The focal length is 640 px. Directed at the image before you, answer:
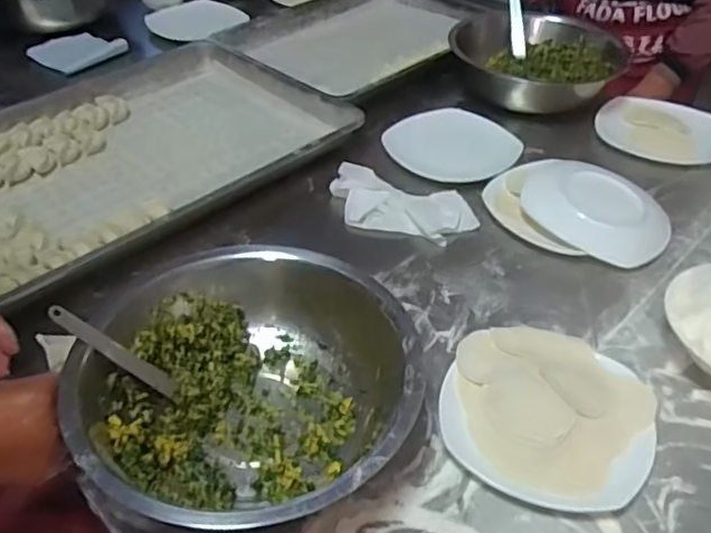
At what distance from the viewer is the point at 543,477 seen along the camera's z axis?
1.742 ft

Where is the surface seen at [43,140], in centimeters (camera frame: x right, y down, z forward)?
(-43.6, -17.6, 89.7)

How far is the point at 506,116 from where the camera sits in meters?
1.071

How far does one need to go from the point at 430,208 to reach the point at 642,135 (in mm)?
395

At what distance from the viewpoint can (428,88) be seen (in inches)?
44.85

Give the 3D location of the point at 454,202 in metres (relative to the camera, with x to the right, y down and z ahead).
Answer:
(0.128, -0.082, 0.833)

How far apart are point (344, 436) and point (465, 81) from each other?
719 millimetres

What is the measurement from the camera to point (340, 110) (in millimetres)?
946

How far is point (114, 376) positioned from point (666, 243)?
2.100 ft

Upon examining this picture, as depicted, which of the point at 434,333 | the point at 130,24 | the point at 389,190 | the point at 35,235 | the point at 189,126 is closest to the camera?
the point at 434,333

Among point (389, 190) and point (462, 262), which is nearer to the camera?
point (462, 262)

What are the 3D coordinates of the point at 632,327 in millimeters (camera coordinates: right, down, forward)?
(293, 65, 679)

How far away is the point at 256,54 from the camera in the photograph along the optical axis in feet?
3.936

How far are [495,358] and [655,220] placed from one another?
330mm

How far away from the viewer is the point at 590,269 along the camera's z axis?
75.5cm

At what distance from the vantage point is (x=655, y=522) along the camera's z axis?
1.681ft

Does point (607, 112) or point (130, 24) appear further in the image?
point (130, 24)

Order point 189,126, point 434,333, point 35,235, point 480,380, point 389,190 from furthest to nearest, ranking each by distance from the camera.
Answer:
point 189,126, point 389,190, point 35,235, point 434,333, point 480,380

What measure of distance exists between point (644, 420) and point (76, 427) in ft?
1.532

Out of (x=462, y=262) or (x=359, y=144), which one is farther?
(x=359, y=144)

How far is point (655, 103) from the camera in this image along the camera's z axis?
3.332 ft

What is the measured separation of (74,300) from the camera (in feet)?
2.251

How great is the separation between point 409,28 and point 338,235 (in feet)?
2.635
